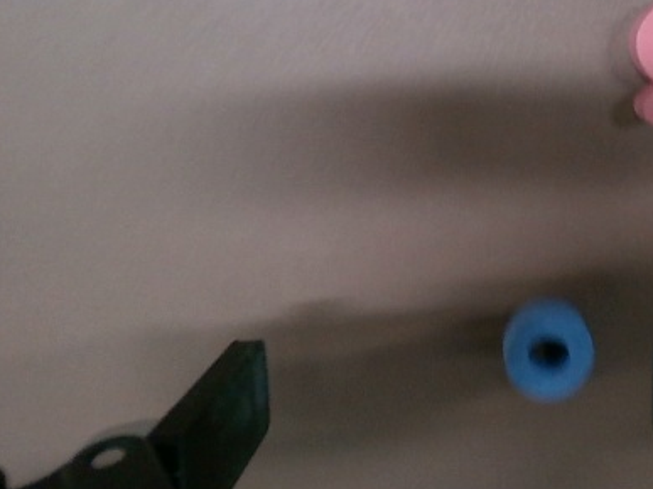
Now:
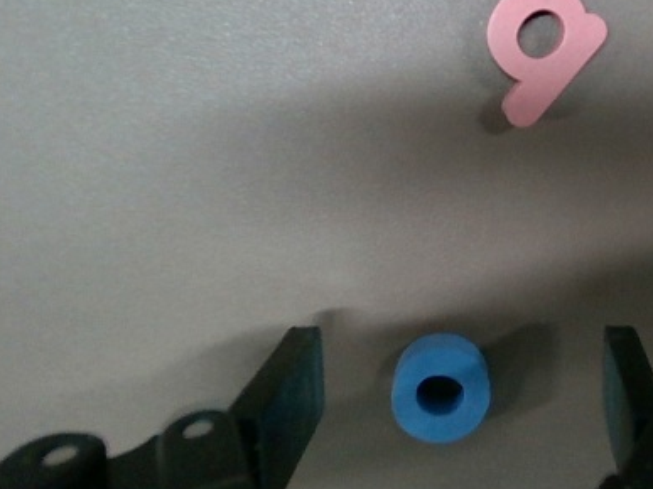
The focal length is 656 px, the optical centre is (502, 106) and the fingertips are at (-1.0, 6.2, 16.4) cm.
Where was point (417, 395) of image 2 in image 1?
[528, 354]
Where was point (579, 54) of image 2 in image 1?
out of view
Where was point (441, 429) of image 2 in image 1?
[548, 387]
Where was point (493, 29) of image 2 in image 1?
[642, 34]
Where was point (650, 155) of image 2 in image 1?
out of view
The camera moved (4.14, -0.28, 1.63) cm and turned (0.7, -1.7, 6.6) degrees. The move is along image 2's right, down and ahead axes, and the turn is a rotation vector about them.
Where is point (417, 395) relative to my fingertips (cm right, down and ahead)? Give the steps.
In image 1: (528, 354)
Lens distortion: small
Corrected for the turn = (528, 354) rotated by (-0.7, 1.7, -6.6) degrees = (577, 358)
Shift in x = 577 - 417 = 160 px
Pixels from centre = 577 - 502 = 75 px
Depth = (focal length * move right - pixels from centre * move ahead) / shift = (656 * 4.14 - 75 * 1.63) / 160 = (2715.84 - 122.25) / 160 = 2593.59 / 160 = 16.2 cm
Right of the camera = (x - centre x) * depth / focal length = (417 - 502) * 16.2 / 656 = -2.1 cm
Down from the camera = (y - centre y) * depth / focal length = (395 - 106) * 16.2 / 656 = 7.1 cm
From the fingertips = (right, down, depth) - fingertips = (-2.1, 7.1, 16.2) - (-1.0, 6.2, 16.4) = (-1.1, 0.9, -0.2) cm
Would the fingertips close on that exact spot? yes
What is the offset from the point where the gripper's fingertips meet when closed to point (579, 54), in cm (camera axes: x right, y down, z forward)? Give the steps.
In image 1: out of view, so can't triangulate
Estimated depth ≈ 15.7 cm
Right of the camera = (x - centre x) * depth / focal length = (579 - 502) * 15.7 / 656 = 1.8 cm
Down from the camera = (y - centre y) * depth / focal length = (54 - 106) * 15.7 / 656 = -1.2 cm
From the fingertips = (right, down, depth) - fingertips = (1.8, -1.2, 15.7) - (-1.0, 6.2, 16.4) = (2.8, -7.4, -0.7) cm
Would the fingertips close on that exact spot? no
